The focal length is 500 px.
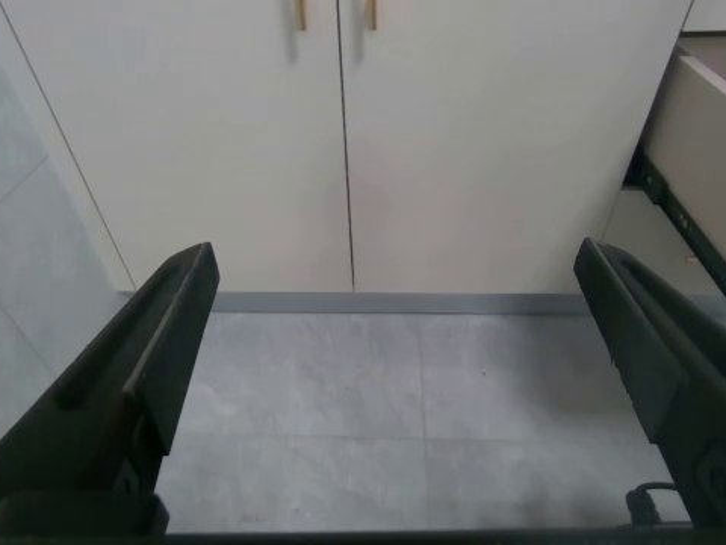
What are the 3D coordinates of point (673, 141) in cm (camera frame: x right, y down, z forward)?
(41.2, -17.3, 65.0)

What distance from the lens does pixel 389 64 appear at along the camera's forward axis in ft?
2.12

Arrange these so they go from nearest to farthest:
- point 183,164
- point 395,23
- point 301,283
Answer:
point 395,23 < point 183,164 < point 301,283

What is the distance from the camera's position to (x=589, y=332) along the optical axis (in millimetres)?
987

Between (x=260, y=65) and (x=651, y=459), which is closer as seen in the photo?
(x=260, y=65)

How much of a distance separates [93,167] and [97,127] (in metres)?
0.07

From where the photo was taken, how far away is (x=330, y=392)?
3.013ft

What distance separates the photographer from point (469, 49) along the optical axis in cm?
63.1

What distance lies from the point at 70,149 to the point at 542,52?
681 mm

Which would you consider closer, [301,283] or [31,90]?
[31,90]

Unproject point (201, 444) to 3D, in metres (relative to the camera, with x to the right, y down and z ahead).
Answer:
(-0.281, 0.299, 0.850)

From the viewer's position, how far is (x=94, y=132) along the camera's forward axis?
28.14 inches

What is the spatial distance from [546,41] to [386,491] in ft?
2.26

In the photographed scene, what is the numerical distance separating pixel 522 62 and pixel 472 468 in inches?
24.25

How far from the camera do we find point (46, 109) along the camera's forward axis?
0.69 meters

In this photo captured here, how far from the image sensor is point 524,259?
0.89 metres

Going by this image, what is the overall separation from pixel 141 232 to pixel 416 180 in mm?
477

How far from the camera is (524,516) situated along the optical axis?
74.6 centimetres

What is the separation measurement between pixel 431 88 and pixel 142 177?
461 millimetres

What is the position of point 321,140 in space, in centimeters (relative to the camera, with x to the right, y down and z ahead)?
(-6.1, -19.3, 72.4)

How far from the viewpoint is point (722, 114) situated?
0.56m

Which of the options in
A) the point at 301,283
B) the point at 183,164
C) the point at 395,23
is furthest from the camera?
the point at 301,283

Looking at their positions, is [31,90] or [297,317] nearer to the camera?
[31,90]
